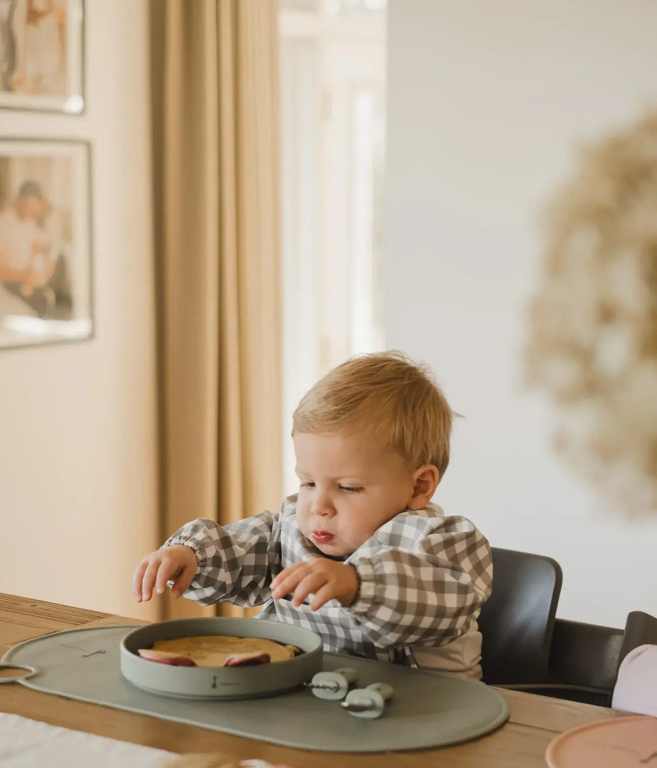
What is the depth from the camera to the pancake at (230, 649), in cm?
155.1
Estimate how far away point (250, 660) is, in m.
1.471
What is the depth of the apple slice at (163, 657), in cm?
149.2
